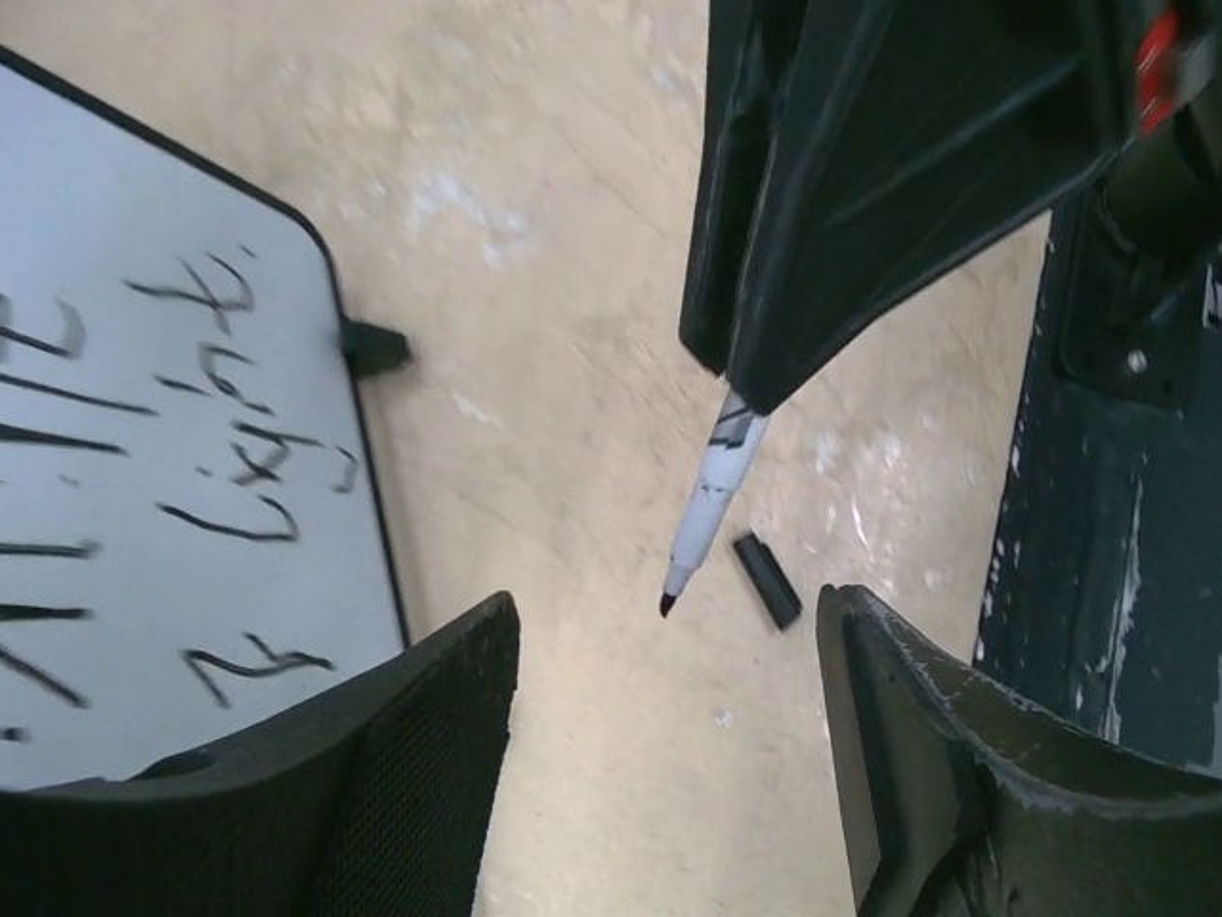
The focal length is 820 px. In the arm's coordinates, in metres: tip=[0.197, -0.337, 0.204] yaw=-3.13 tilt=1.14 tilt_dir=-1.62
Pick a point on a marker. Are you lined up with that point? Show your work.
Marker: pixel (739, 428)
Spot straight below the gripper: (639, 663)
Gap right in the image: about 0.010 m
Gap up in the image: about 0.033 m
Image right, in the arm's axes = (cos(yaw), sin(yaw)) = (cos(-3.13), sin(-3.13)) = (-1.000, -0.012)
Image up, in the arm's axes = (-sin(yaw), cos(yaw)) = (0.012, -1.000)
Move = gap right * image right + gap up * image up = 0.010 * (-1.000, -0.012) + 0.033 * (0.012, -1.000) = (-0.010, -0.033) m
New position = tip + move = (0.197, -0.337) + (-0.010, -0.033) = (0.187, -0.370) m
Distance to move = sqrt((-0.010)^2 + (-0.033)^2) = 0.034 m
Lined up (within 0.02 m)? 0.034 >= 0.02, so no
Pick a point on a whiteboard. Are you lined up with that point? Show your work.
Whiteboard: pixel (149, 577)
Spot straight below the gripper: (639, 663)
Gap right in the image: about -0.126 m
Gap up in the image: about 0.011 m
Image right, in the arm's axes = (cos(yaw), sin(yaw)) = (cos(-3.13), sin(-3.13)) = (-1.000, -0.012)
Image up, in the arm's axes = (-sin(yaw), cos(yaw)) = (0.012, -1.000)
Move = gap right * image right + gap up * image up = -0.126 * (-1.000, -0.012) + 0.011 * (0.012, -1.000) = (0.126, -0.009) m
New position = tip + move = (0.197, -0.337) + (0.126, -0.009) = (0.323, -0.346) m
Distance to move = sqrt(0.126^2 + (-0.009)^2) = 0.126 m
Lined up (within 0.02 m)? 0.126 >= 0.02, so no
